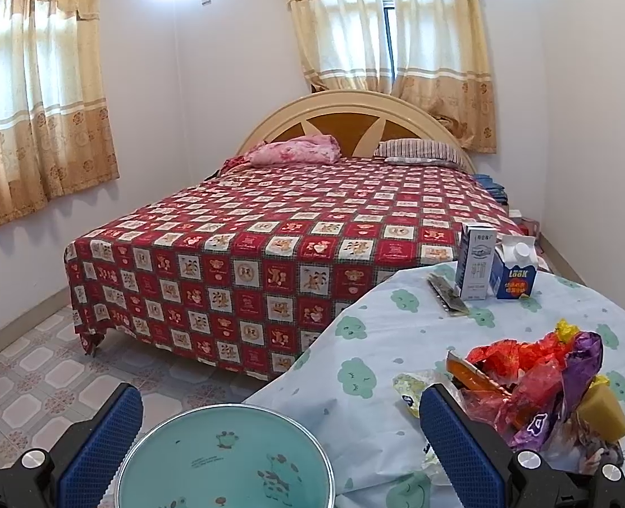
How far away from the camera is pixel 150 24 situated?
7.637 feet

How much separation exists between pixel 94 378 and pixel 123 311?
39.0 cm

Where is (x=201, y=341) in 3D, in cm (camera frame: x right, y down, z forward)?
(-36.9, 28.9, 108.8)

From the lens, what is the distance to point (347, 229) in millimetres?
919

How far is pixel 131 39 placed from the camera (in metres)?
2.162

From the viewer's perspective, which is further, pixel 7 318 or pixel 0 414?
pixel 7 318

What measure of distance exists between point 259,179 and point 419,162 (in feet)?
3.493

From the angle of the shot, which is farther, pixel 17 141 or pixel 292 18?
pixel 292 18

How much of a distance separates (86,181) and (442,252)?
7.287 feet

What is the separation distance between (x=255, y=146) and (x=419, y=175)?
4.962 feet

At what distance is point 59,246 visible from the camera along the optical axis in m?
1.824

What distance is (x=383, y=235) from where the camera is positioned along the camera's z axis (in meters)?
0.872

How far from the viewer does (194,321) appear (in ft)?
3.488

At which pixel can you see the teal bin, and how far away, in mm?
(224, 494), 394 mm

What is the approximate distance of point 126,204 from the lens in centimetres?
240.2

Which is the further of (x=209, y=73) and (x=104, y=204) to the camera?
(x=209, y=73)

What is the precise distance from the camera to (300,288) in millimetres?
891

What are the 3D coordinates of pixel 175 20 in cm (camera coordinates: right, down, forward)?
(-123.7, -231.7, 261.1)
